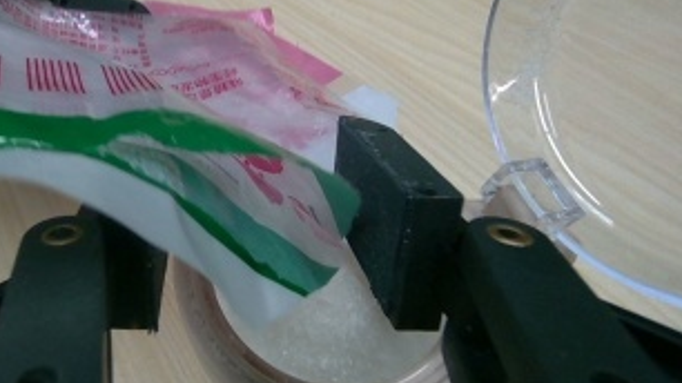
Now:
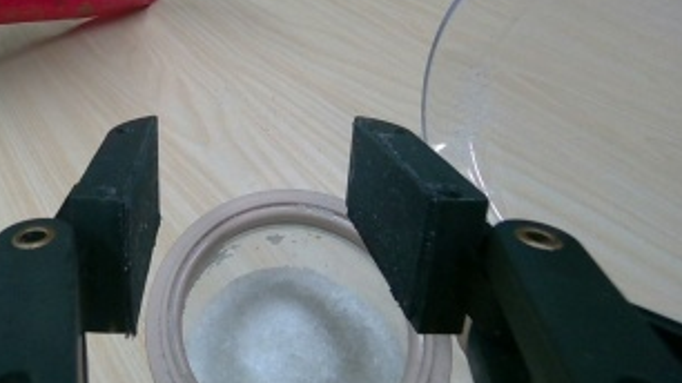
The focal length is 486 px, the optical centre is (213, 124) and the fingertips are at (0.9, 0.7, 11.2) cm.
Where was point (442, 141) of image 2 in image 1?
[506, 80]
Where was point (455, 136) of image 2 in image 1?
[520, 76]
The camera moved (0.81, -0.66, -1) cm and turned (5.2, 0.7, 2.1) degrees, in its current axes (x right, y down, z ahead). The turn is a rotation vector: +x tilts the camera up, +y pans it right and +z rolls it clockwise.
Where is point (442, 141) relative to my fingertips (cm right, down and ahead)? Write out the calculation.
Same point in image 1: (506, 80)
Lens distortion: small
With the camera's turn undone = (506, 80) rotated by (-5.2, -0.7, -2.1) degrees = (496, 114)
Shift in x = 496 - 442 = 54 px
Pixels from centre = 496 - 213 = 283 px
Depth = (focal length * move right - pixels from centre * move ahead) / shift = (486 * 0.81 - 283 * (-1)) / 54 = (393.66 - (-283)) / 54 = 676.66 / 54 = 12.5 cm
Right of the camera = (x - centre x) * depth / focal length = (442 - 213) * 12.5 / 486 = 5.9 cm
Down from the camera = (y - centre y) * depth / focal length = (141 - 124) * 12.5 / 486 = 0.4 cm
From the fingertips = (right, down, depth) - fingertips = (5.9, 0.4, 12.5) - (0.9, 0.7, 11.2) = (5.0, -0.3, 1.3) cm
Is that point where the fingertips would close? no
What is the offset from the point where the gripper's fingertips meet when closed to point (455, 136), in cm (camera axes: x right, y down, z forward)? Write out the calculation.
Same point in image 1: (520, 76)
Lens distortion: small
With the camera's turn undone = (520, 76) rotated by (-5.2, -0.7, -2.1) degrees = (509, 110)
Shift in x = 509 - 455 = 54 px
Pixels from centre = 509 - 213 = 296 px
Depth = (focal length * move right - pixels from centre * move ahead) / shift = (486 * 0.81 - 296 * (-1)) / 54 = (393.66 - (-296)) / 54 = 689.66 / 54 = 12.8 cm
Right of the camera = (x - centre x) * depth / focal length = (455 - 213) * 12.8 / 486 = 6.4 cm
Down from the camera = (y - centre y) * depth / focal length = (136 - 124) * 12.8 / 486 = 0.3 cm
From the fingertips = (right, down, depth) - fingertips = (6.4, 0.3, 12.8) - (0.9, 0.7, 11.2) = (5.5, -0.4, 1.6) cm
Is that point where the fingertips would close? no
